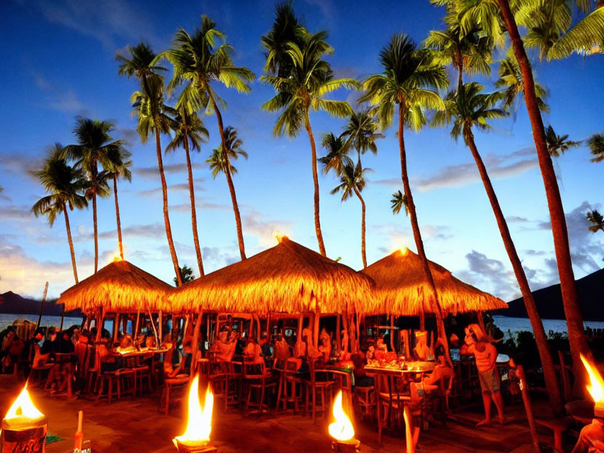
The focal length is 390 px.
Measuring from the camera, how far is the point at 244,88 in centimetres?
1640

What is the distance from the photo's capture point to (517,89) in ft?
40.3

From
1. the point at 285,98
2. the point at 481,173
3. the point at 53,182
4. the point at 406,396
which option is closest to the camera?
the point at 406,396

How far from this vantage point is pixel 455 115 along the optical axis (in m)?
11.6

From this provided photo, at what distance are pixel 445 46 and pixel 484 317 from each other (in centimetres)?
1293

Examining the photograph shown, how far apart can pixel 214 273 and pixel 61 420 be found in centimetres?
363

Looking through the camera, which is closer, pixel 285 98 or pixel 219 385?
pixel 219 385

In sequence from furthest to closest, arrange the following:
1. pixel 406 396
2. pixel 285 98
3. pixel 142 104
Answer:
pixel 142 104, pixel 285 98, pixel 406 396

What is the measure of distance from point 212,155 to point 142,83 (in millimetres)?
9132

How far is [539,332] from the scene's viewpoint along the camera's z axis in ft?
26.0

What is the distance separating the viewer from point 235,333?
8867 millimetres

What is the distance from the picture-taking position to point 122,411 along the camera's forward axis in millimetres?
7263

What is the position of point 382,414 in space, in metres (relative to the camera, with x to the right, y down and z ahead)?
(1.37, 3.23, 6.70)

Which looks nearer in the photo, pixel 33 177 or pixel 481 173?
pixel 481 173

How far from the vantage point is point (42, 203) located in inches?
973

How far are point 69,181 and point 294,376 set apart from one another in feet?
69.0

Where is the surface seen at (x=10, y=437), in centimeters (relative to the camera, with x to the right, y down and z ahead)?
(-123, 88, 161)

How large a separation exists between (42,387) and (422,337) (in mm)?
9532

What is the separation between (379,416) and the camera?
5.75m

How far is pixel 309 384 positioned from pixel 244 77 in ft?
44.0

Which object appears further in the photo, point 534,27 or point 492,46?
point 492,46

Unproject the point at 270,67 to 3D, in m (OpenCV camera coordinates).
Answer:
(-1.31, -6.66, 16.26)

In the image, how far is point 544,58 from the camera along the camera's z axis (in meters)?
8.46
